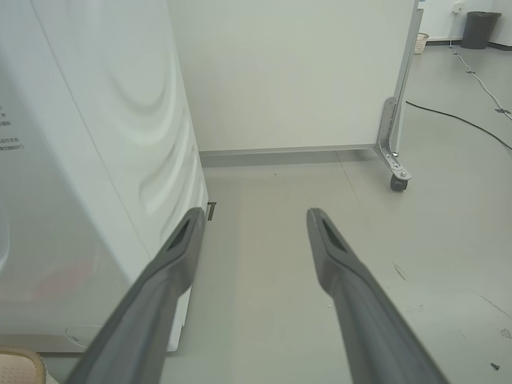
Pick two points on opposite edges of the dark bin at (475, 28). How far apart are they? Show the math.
Actual size: about 25.8 cm
Opposite edges: (465, 26), (492, 32)
Size in pixels = sqrt((492 - 465)^2 + (32 - 26)^2) = 28 px
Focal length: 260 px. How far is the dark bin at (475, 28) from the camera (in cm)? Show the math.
Distance = focal length * actual size / size in pixels = 260 * 25.8 / 28 = 239.6 cm
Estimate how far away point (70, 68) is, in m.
0.230
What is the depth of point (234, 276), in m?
0.618
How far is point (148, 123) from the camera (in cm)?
40.0
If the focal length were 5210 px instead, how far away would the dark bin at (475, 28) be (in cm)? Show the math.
Distance = focal length * actual size / size in pixels = 5210 * 25.8 / 28 = 4800.6 cm
